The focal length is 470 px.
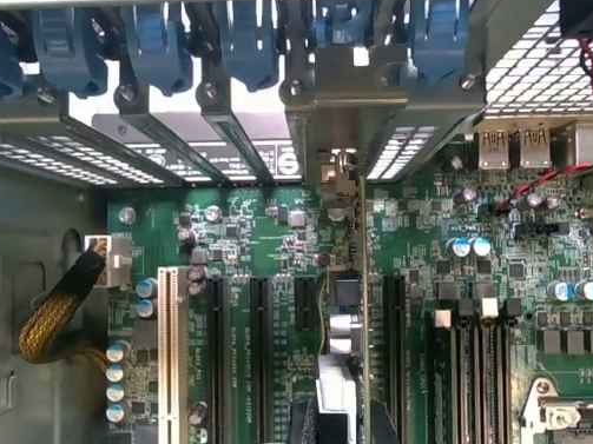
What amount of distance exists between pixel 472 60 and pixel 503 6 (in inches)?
0.50

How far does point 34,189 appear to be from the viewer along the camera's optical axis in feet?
0.595

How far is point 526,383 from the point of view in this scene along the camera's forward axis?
0.209 meters

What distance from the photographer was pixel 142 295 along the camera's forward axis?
0.705 feet

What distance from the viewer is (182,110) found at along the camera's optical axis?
11.6 centimetres

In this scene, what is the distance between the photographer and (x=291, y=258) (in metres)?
0.220

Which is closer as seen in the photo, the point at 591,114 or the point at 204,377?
the point at 591,114

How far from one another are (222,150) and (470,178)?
12.2 cm

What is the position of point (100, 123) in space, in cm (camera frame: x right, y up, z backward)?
(-5.3, 2.7, -12.7)

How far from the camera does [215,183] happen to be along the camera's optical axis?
8.67 inches

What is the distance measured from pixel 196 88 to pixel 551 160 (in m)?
0.166

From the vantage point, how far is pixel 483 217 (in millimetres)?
216

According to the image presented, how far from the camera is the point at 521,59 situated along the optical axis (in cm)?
13.4

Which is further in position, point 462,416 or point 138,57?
point 462,416

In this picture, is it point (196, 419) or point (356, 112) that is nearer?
point (356, 112)

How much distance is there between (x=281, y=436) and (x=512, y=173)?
164 mm

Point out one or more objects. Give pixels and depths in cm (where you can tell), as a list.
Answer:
- blue latches (162, 42): 9.9 cm
- gpu (338, 360)

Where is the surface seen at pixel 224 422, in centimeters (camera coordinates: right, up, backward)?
(-3.4, -9.4, -21.3)
